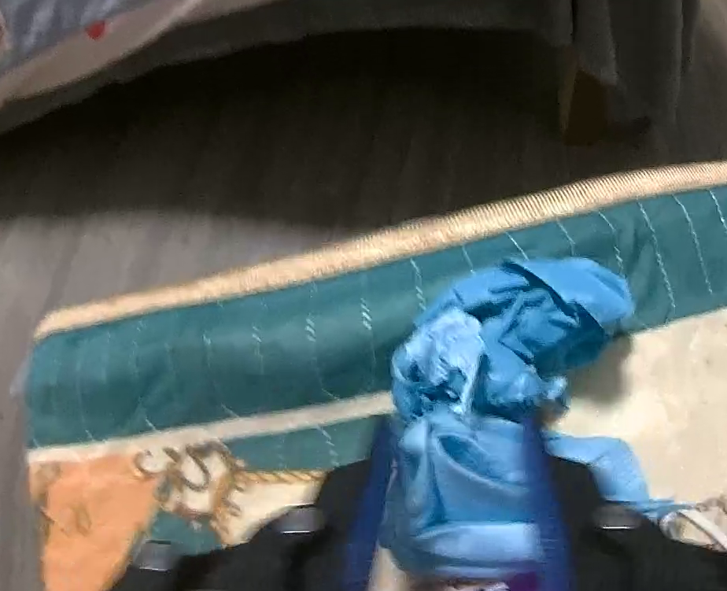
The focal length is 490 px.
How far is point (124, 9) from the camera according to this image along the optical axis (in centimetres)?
34.2

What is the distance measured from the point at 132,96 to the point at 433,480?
0.792 metres

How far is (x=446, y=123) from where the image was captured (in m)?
0.519

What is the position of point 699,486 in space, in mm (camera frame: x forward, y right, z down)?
(125, 111, 66)

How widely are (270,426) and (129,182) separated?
551mm

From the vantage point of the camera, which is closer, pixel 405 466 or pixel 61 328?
pixel 405 466

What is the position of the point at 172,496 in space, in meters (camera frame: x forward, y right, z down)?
(0.164, -0.076, 0.074)

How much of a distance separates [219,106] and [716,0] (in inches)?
33.35

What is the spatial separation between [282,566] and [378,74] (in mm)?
604

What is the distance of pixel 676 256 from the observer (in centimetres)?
15.9

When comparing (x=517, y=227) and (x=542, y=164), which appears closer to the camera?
(x=517, y=227)

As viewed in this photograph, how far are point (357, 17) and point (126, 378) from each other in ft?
1.141

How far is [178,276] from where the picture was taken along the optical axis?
0.506 meters

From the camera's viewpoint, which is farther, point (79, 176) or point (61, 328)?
point (79, 176)

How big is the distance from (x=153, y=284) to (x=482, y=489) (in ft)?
1.587

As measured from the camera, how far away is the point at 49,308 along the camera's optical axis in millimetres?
538

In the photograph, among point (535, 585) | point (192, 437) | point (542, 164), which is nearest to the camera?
point (535, 585)

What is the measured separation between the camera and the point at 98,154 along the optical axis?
64.0 cm

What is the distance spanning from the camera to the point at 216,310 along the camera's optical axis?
0.182m

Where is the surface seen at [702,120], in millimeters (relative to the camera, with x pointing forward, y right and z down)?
(460, 403, -225)

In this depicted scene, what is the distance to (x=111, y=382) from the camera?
18.2cm

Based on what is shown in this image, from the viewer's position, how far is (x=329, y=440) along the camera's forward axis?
0.529ft

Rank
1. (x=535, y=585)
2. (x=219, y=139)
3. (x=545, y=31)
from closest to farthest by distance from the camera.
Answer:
(x=535, y=585)
(x=545, y=31)
(x=219, y=139)
